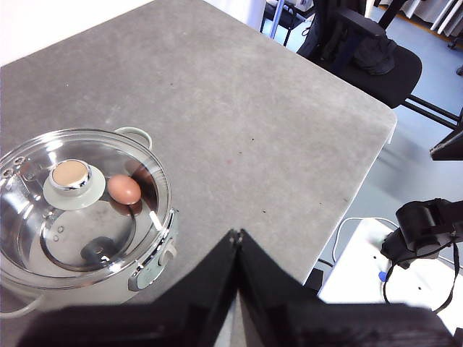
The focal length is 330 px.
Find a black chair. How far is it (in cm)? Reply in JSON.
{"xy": [403, 78], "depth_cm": 152.0}
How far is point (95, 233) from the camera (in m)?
0.518
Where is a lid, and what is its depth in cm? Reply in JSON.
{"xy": [43, 231], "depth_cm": 49.6}
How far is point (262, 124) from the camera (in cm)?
76.6
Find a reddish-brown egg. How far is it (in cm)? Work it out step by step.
Pixel: (124, 188)
Endpoints: (124, 174), (124, 204)
Size in the image = 204 − 174 = 30 px
Physical size ≈ 4.8 cm
Depth = focal length × physical size ÷ size in the image = 330 × 4.8 ÷ 30 = 52.8 cm
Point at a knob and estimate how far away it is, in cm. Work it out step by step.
Pixel: (69, 176)
Endpoints: (62, 210), (86, 163)
Size in the image = √((86 − 62)² + (210 − 163)²) = 53 px
Physical size ≈ 6.2 cm
Depth = focal length × physical size ÷ size in the image = 330 × 6.2 ÷ 53 = 38.6 cm
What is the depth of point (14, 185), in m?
0.448
